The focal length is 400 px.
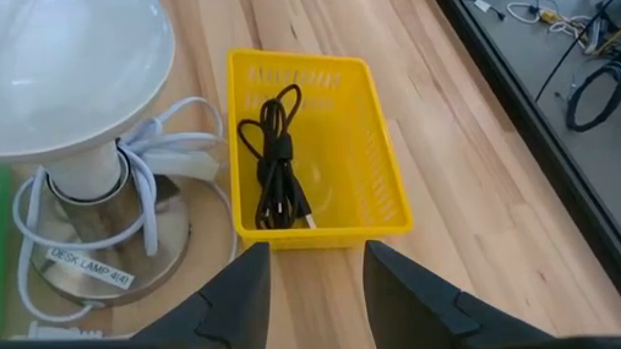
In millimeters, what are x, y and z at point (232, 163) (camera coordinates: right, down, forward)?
(-48, -7, 239)

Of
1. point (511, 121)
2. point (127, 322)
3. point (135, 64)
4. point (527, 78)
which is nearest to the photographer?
point (135, 64)

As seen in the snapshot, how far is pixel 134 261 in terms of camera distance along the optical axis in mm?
233

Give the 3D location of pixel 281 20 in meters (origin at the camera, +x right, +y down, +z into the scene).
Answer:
(-0.032, -0.161, 0.419)

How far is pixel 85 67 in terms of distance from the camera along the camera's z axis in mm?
115

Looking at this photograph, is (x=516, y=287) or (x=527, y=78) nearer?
(x=516, y=287)

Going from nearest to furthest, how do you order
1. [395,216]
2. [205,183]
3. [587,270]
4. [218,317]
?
1. [218,317]
2. [395,216]
3. [205,183]
4. [587,270]

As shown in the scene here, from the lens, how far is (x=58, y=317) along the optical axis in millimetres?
207

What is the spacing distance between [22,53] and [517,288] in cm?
33.9

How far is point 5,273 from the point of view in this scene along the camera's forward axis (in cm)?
22.1

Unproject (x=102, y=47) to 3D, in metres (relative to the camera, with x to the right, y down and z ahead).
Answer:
(-0.064, -0.039, 0.120)

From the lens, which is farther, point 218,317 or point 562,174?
point 562,174

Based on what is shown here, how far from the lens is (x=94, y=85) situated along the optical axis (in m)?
0.115

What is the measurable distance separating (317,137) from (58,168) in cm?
21.9

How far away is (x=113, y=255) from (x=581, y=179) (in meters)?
0.386

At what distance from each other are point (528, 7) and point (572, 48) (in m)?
0.341

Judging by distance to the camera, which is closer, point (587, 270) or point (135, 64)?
point (135, 64)

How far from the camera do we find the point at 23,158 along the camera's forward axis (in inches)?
4.12

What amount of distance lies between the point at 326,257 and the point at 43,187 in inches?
7.23

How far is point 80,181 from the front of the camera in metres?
0.165

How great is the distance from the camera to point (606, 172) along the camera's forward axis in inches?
66.11

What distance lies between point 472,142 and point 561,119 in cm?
175.1

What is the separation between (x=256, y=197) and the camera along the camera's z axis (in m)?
0.295
